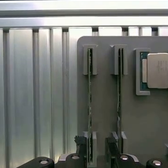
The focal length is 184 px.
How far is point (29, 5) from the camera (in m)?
0.243
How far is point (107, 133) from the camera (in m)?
0.236
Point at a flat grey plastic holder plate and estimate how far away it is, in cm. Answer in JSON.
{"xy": [157, 123], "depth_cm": 23.8}
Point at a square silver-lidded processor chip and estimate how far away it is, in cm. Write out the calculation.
Pixel: (162, 70)
Opposite edges: (162, 53), (162, 88)
Size in pixels = 88 - 53 = 35 px
Physical size ~ 4.3 cm
Depth = focal length * physical size / size in pixels = 184 * 4.3 / 35 = 22.6 cm
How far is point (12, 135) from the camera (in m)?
0.245
